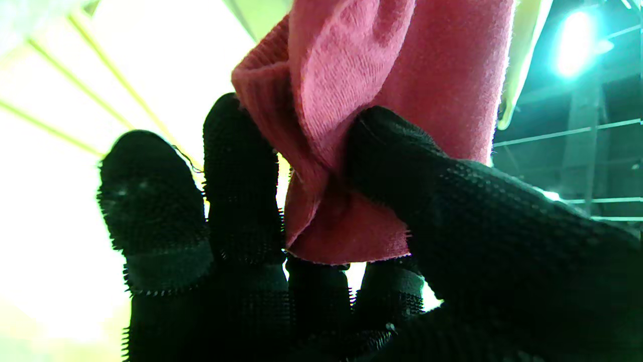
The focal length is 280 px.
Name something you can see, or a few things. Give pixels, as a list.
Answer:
- pink sock (382,90)

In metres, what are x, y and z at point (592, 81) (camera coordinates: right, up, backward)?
(2.739, 1.027, -2.680)

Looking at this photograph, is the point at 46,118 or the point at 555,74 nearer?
the point at 46,118

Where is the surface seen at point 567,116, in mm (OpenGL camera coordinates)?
(2536, 684, -2746)

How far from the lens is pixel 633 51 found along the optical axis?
261.9cm

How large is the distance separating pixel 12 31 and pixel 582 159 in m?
3.55

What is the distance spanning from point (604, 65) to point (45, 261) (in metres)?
4.33

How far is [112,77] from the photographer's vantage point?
1.498ft

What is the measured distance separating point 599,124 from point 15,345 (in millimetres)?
3768

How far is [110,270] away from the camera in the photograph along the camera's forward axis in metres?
0.41

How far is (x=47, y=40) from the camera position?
409mm

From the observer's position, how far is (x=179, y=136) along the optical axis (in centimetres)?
51.1

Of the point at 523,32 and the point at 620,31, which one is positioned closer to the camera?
the point at 523,32

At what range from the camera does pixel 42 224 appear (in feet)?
1.25

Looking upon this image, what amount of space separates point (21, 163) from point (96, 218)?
123mm

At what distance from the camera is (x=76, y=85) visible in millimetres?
430

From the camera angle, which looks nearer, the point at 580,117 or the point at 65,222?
the point at 65,222

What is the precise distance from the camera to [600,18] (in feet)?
9.33
